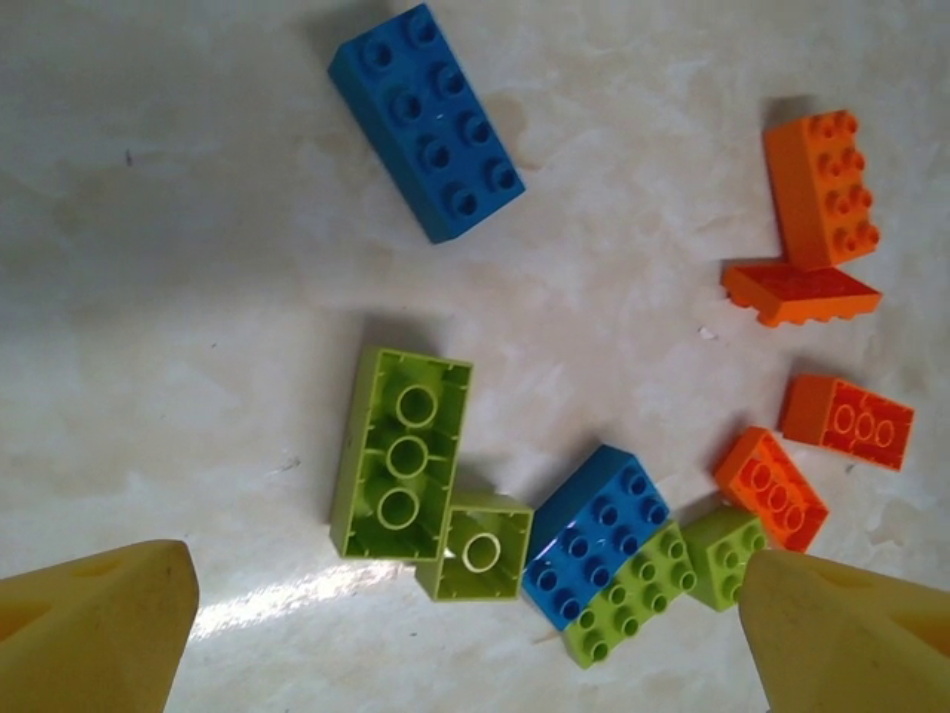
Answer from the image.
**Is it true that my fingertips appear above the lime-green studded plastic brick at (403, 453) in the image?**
no

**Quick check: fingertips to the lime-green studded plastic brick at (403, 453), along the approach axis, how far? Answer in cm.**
8.4

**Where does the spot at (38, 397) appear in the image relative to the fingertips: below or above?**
above

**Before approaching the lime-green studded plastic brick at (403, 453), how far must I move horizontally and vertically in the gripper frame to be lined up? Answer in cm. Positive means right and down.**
(-2.1, 3.5)

